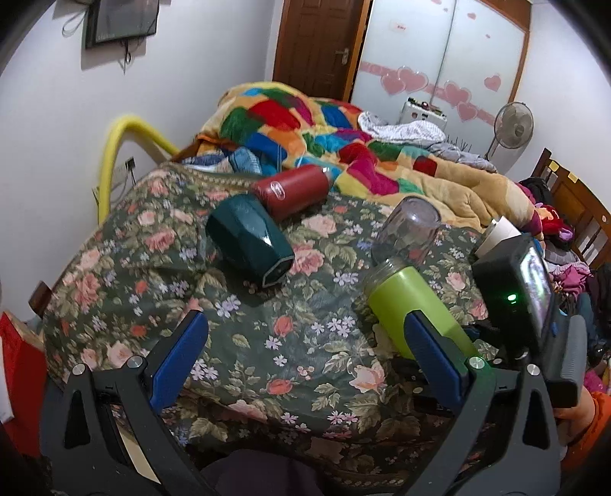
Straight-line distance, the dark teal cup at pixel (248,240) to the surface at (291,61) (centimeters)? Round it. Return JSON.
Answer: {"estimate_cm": 282}
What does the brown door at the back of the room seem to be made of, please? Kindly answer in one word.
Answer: Wood
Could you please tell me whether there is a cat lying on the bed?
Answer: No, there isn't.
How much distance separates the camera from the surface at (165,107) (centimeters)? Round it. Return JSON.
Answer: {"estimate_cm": 105}
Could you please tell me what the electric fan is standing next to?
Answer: The fan is next to the white sliding doors decorated with hearts.
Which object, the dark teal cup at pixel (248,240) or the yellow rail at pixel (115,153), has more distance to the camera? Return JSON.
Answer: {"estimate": "yellow rail"}
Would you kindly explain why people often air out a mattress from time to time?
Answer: Airing out a mattress helps moisture and stale smells escape.
